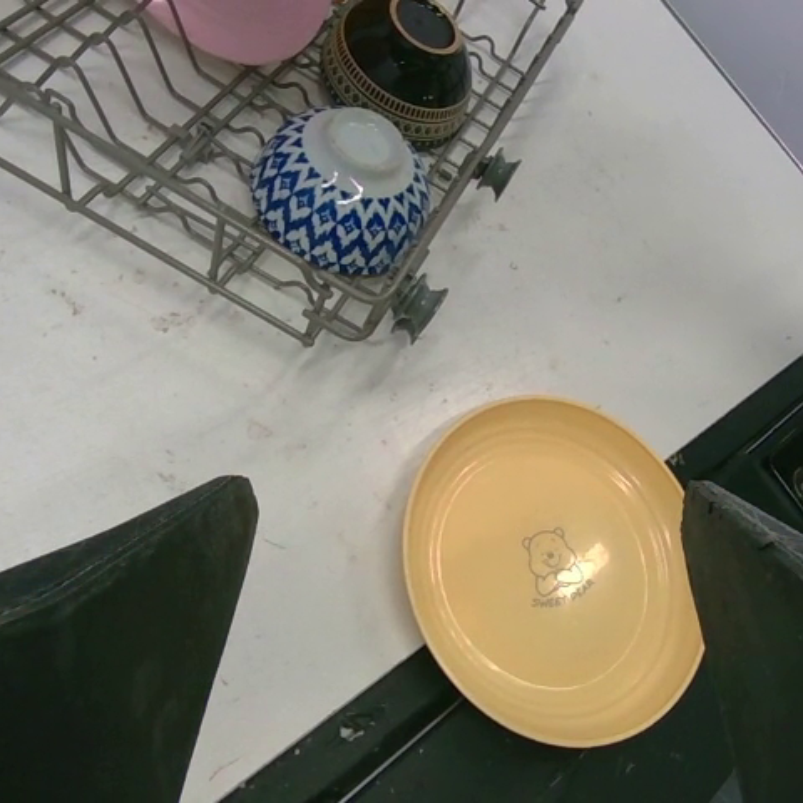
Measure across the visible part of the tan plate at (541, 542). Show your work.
True size: about 19.7 cm
Edges: (524, 399), (572, 745)
Size in the image = sqrt((572 - 524)^2 + (745 - 399)^2) = 349 px
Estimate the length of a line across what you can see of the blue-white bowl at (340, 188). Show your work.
True size: about 9.9 cm
Edges: (298, 255), (388, 122)
Size in the image = sqrt((388 - 298)^2 + (255 - 122)^2) = 161 px
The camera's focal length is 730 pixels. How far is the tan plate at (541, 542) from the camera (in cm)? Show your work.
Depth = focal length * true size / size in the image = 730 * 19.7 / 349 = 41.2 cm
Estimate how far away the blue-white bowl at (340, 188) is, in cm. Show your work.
Depth = focal length * true size / size in the image = 730 * 9.9 / 161 = 44.9 cm
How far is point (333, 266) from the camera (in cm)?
44.5
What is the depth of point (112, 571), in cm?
9.4
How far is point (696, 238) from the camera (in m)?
0.631
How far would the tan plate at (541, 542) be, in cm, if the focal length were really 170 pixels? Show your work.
Depth = focal length * true size / size in the image = 170 * 19.7 / 349 = 9.6 cm
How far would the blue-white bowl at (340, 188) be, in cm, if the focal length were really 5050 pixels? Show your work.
Depth = focal length * true size / size in the image = 5050 * 9.9 / 161 = 310.5 cm
